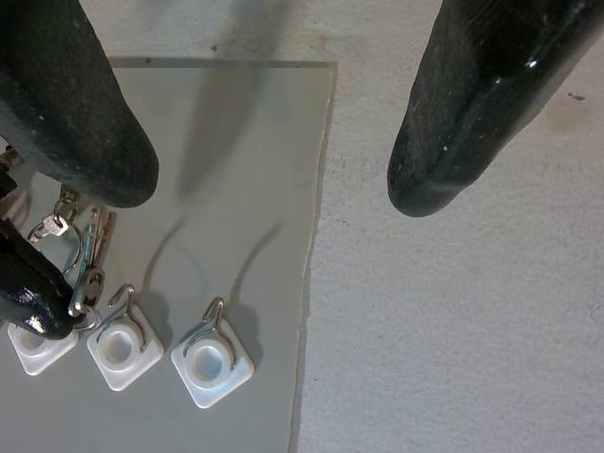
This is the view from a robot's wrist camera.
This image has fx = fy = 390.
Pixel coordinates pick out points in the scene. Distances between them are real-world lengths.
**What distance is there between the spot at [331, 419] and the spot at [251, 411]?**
About 48 millimeters

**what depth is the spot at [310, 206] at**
About 254 millimeters

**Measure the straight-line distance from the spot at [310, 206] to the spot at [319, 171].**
About 25 millimeters

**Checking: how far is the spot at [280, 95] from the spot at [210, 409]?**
About 213 millimeters

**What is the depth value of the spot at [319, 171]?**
About 258 millimeters

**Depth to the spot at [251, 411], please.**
About 233 millimeters

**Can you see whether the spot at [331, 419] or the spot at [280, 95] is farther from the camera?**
The spot at [280, 95]

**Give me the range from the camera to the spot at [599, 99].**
About 238 millimeters

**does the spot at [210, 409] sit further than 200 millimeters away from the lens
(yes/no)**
Yes

